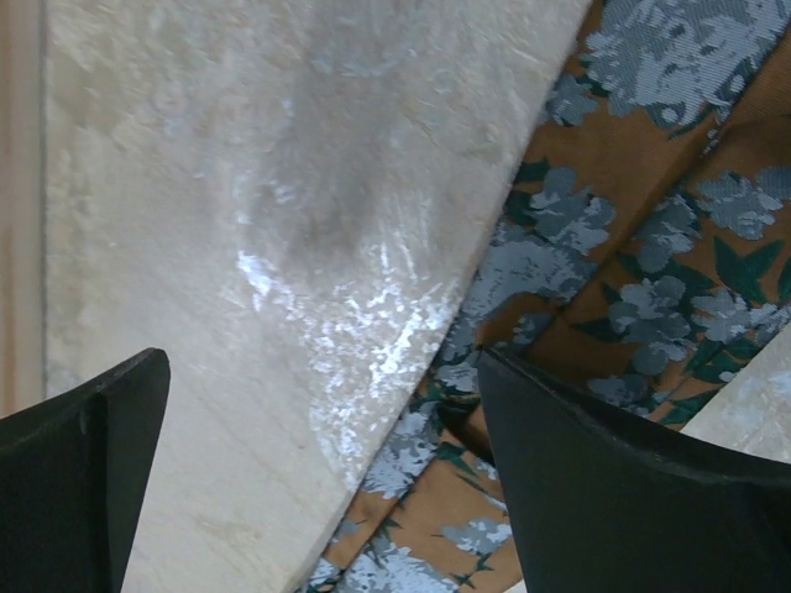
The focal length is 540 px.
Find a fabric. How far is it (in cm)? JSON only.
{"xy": [666, 250], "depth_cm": 12.9}
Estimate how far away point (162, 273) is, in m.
0.189
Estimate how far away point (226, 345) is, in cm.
19.2
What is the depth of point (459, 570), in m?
0.200
